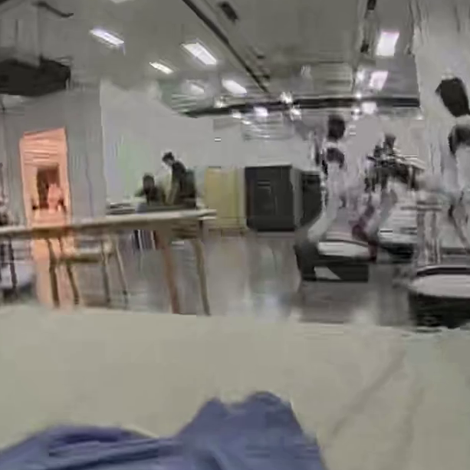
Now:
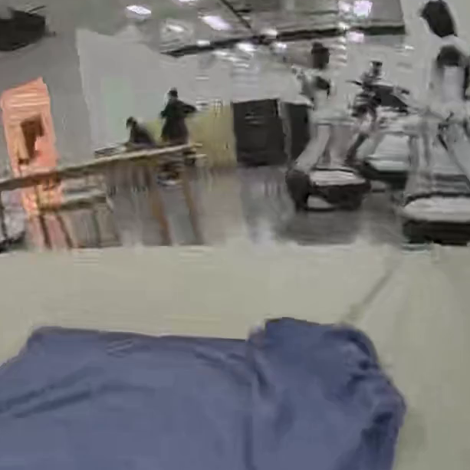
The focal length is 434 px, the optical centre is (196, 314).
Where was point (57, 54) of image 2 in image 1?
[80, 105]
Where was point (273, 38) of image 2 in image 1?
[289, 105]
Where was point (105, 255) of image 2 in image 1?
[111, 315]
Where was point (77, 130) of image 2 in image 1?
[93, 182]
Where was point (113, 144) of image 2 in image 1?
[127, 199]
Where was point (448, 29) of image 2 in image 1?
[462, 108]
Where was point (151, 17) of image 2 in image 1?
[173, 76]
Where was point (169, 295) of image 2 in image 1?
[181, 365]
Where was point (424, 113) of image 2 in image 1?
[434, 189]
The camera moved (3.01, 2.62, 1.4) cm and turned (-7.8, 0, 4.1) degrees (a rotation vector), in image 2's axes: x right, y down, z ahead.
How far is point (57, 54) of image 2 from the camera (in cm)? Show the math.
In image 1: (80, 105)
Lens distortion: too large to triangulate
Depth by eye ≈ 650.4 cm
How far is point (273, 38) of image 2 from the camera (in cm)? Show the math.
In image 1: (289, 105)
Lens distortion: too large to triangulate
Depth by eye ≈ 728.5 cm
